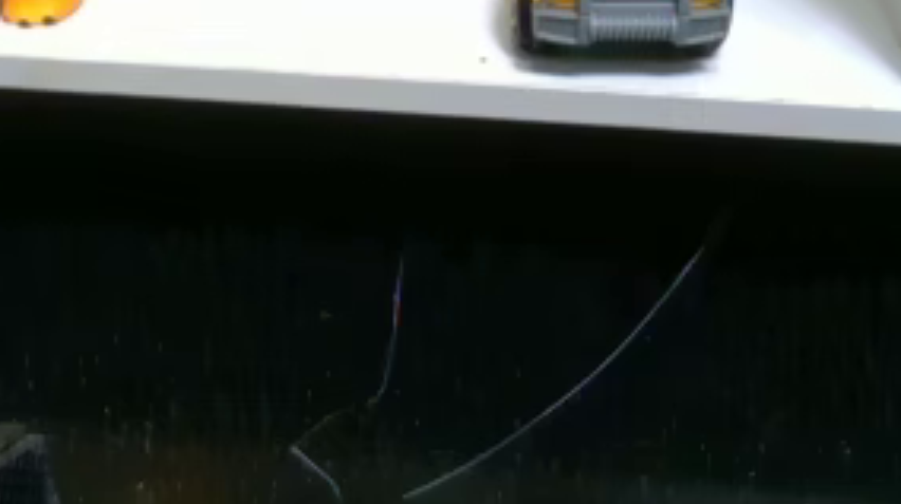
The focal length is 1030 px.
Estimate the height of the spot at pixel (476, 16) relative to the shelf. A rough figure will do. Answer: 0 cm
